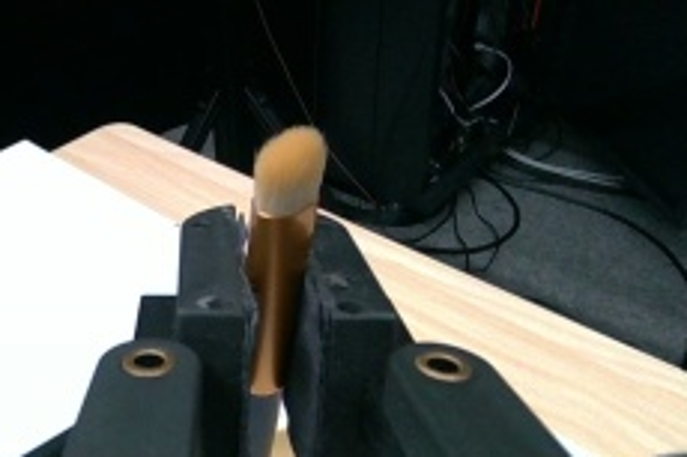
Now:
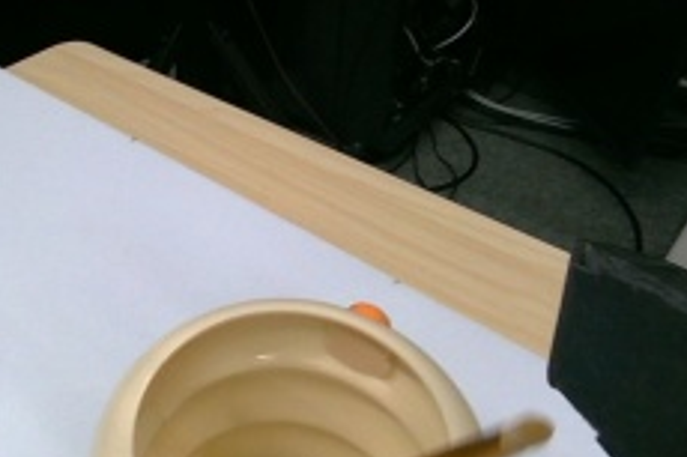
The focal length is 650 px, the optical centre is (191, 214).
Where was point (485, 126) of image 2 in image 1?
[526, 185]
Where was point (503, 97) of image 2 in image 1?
[543, 154]
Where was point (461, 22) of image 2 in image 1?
[497, 82]
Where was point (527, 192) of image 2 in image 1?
[572, 252]
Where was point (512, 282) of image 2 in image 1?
[555, 370]
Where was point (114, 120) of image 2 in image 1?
[158, 203]
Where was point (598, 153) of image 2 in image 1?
[646, 211]
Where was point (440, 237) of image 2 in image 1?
[481, 322]
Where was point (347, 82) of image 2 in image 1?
[384, 144]
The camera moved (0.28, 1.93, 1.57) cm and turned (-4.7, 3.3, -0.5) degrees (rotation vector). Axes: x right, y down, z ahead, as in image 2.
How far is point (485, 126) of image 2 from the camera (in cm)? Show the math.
Match in image 1: (526, 185)
Lens distortion: small
With the camera's turn undone = (526, 185) rotated by (4.7, -3.3, 0.5) degrees = (482, 135)
Parallax in y = 135 - 126 = 9 px, too small to triangulate
Estimated depth ~ 155.3 cm
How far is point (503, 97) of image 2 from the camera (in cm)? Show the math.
Match in image 1: (543, 154)
Lens distortion: small
With the camera's turn undone = (543, 154) rotated by (4.7, -3.3, 0.5) degrees = (500, 105)
Parallax in y = 105 - 97 = 8 px, too small to triangulate
Estimated depth ~ 159.2 cm
